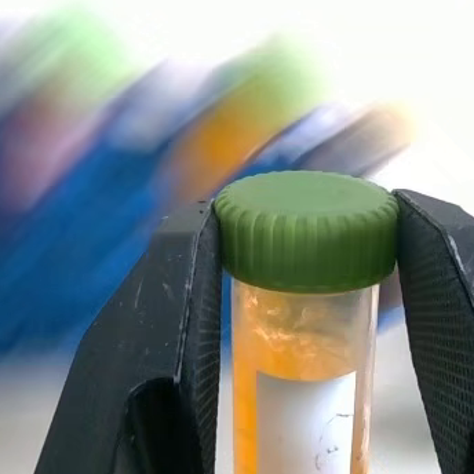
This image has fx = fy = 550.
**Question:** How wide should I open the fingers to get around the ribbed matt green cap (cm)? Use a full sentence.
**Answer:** The width of the ribbed matt green cap is 2.9cm.

